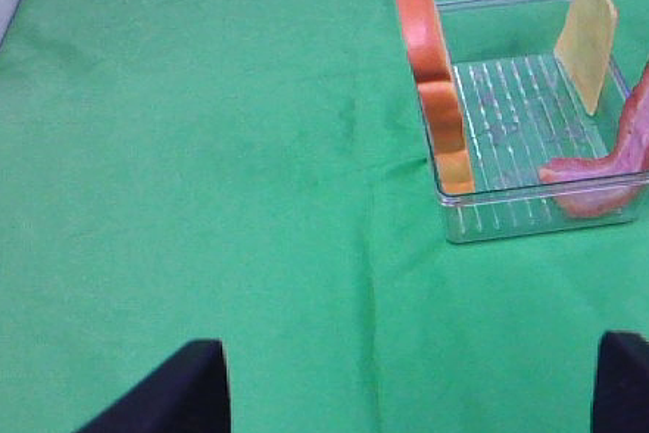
Q1. How big is the sideways gap from the hand to the green cloth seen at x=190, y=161, and which way? Roughly is fine. Write numbers in words.
A1. left: fourteen centimetres

Q2. Along the direction of approach, how far does the green cloth lie ahead of the tips? Roughly is fine. Write numbers in words.
A2. thirty-eight centimetres

